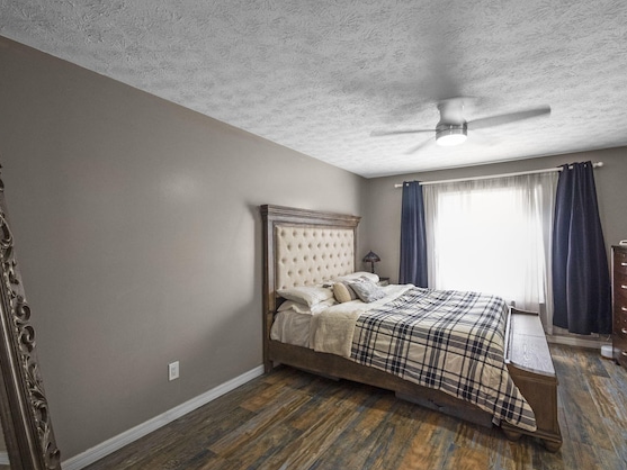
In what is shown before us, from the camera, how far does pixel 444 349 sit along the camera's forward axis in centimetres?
217

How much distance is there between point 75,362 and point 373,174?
4.08 m

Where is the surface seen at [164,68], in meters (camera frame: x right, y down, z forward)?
(-0.87, -0.99, 1.87)

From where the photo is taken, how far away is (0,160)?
5.22 ft

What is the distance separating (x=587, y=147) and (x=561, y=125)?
1.07 meters

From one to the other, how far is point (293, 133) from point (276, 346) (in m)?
2.10

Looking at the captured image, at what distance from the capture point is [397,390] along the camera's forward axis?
238 centimetres

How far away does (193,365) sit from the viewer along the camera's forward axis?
7.97ft

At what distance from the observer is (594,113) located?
237cm

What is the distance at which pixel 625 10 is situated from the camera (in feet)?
4.22

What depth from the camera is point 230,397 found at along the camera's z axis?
259 centimetres

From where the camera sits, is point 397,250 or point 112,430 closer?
point 112,430

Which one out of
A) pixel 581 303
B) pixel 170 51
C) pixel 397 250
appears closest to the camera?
pixel 170 51

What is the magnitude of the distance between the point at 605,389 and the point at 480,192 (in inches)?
97.7

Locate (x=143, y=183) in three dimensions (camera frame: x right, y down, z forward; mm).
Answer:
(-1157, -349, 2158)

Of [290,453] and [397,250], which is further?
[397,250]

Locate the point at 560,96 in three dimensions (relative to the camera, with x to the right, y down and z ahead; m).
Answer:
(1.76, -0.99, 2.10)

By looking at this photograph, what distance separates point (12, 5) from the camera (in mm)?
1381

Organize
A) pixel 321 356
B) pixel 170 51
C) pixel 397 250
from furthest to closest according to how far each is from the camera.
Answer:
pixel 397 250
pixel 321 356
pixel 170 51

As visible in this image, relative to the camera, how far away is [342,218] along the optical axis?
4.19 m

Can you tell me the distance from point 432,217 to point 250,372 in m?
3.17

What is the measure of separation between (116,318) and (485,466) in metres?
2.42
